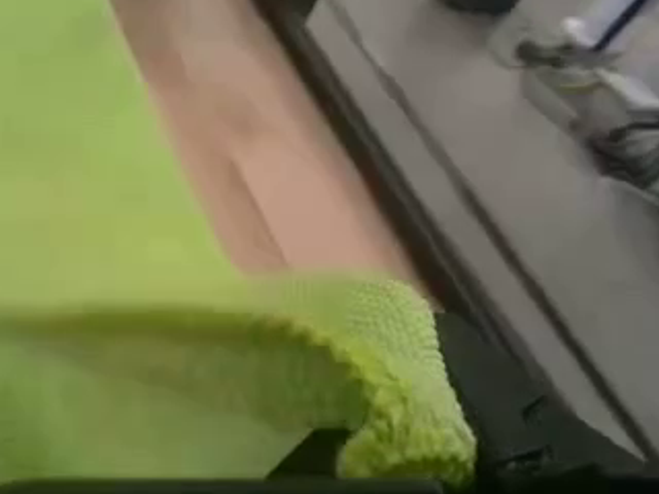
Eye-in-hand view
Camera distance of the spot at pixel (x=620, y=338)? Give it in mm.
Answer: It's roughly 2083 mm from the lens.
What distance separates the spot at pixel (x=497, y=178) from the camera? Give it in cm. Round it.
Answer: Roughly 235 cm.
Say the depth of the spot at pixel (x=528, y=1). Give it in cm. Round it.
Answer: Maybe 347 cm.
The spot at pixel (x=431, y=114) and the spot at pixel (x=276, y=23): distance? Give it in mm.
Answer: About 1929 mm apart.
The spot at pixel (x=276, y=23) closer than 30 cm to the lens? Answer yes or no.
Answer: no
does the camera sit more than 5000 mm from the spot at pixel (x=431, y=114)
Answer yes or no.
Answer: no
